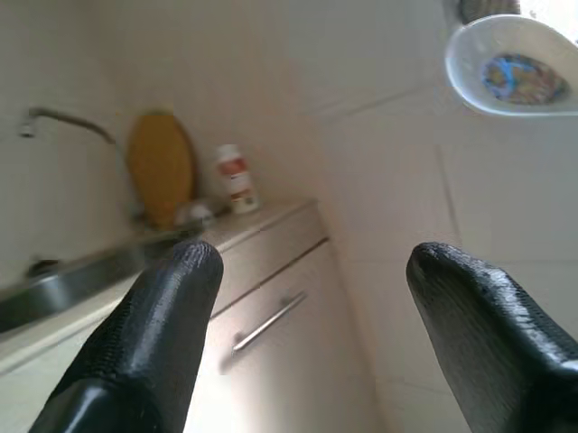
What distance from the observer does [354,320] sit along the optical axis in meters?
0.762

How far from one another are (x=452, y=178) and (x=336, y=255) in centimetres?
28.2

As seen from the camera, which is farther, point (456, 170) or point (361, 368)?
point (361, 368)

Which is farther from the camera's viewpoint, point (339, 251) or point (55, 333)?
point (339, 251)

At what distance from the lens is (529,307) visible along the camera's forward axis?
6.3cm

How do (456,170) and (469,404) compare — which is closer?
(469,404)

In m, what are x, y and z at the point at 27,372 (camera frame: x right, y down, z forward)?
(-0.257, 0.153, 0.355)

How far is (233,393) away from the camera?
1.724 feet

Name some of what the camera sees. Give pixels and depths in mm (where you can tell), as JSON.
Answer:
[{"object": "curved tap", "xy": [76, 121]}, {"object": "brown rounded board", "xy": [161, 166], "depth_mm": 900}]

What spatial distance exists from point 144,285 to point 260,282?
0.513 m

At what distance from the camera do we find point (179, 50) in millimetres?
791

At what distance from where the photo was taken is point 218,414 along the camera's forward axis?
505mm

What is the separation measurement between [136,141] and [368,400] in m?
0.839

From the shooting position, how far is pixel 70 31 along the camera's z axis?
3.033ft

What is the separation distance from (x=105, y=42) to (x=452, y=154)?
0.890 meters

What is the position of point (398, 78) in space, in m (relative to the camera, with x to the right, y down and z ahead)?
(0.151, -0.192, 0.515)

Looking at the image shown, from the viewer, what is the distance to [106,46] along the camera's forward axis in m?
0.935

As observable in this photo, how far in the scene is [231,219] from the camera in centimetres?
72.6
